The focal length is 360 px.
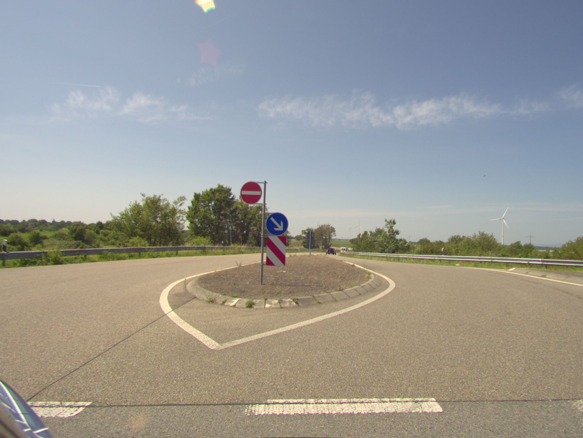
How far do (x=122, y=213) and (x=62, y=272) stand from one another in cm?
1865

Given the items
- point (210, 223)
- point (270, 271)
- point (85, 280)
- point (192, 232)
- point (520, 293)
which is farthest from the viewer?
point (192, 232)

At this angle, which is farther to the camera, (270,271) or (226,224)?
(226,224)

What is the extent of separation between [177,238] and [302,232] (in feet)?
91.7

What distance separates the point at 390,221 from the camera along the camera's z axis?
48.6 metres

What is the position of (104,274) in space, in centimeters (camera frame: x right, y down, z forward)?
(-651, 187, 1281)

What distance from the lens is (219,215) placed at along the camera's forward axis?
4424cm

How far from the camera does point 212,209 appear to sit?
44.0 metres

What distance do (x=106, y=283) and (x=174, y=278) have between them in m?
2.03

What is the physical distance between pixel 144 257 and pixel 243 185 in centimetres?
1576

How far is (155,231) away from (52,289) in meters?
22.0

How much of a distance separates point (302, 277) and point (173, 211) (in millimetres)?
26403

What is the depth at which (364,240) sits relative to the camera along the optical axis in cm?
6485

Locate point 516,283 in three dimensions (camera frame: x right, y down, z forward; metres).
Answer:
(6.79, 1.90, 10.84)

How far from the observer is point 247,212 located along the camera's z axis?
4943 centimetres

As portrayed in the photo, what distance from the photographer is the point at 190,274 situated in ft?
43.2

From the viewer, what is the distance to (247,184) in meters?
9.55

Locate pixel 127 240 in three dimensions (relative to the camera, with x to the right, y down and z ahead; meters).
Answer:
(-13.66, 1.77, 30.68)

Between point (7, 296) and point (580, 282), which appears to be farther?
point (580, 282)

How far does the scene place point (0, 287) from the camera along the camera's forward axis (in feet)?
30.9

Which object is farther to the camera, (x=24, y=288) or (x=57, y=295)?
(x=24, y=288)

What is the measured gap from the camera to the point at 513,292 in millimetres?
9153

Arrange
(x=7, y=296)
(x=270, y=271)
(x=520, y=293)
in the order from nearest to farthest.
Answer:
(x=7, y=296) → (x=520, y=293) → (x=270, y=271)
